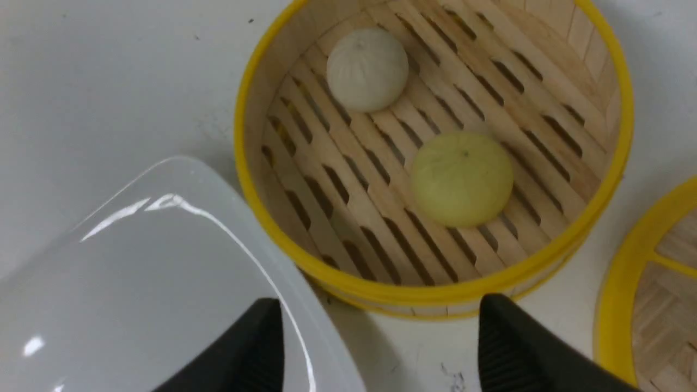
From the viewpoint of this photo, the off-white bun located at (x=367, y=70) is 301 millimeters away.
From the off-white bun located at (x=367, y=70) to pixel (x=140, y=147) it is 199 millimeters.
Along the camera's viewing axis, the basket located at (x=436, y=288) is 236 millimeters out.
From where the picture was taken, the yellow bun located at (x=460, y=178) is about 263 millimeters away.
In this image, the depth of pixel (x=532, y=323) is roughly 99 millimeters.
